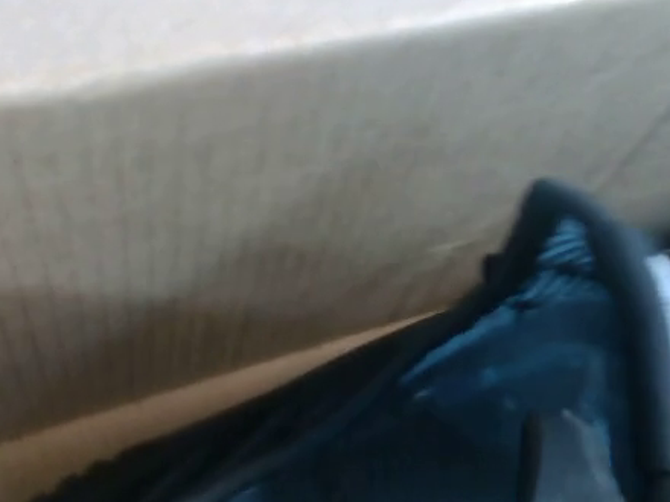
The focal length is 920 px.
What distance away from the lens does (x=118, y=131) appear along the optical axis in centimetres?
11.8

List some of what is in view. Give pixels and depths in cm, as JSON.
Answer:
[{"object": "box wall", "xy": [282, 212], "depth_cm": 15.5}]

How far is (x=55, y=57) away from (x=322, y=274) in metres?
0.09

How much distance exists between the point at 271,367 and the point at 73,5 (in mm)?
133

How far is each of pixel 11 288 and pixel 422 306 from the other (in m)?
0.11

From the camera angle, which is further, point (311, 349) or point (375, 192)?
point (311, 349)

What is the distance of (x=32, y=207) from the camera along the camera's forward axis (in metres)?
0.13

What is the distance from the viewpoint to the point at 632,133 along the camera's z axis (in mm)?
182

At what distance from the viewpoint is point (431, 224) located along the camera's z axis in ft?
0.61

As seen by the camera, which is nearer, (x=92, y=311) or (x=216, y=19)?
(x=216, y=19)

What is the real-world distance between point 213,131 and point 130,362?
0.269 ft

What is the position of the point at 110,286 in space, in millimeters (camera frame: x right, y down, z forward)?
(-37, 6, 156)

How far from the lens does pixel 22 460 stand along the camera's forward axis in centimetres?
21.3

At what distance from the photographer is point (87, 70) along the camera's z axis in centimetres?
11.1

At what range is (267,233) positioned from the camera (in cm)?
16.0

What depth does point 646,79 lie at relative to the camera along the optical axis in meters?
0.16

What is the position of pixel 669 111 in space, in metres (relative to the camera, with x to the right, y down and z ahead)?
(0.066, -0.027, 0.180)

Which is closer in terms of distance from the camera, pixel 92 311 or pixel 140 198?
pixel 140 198
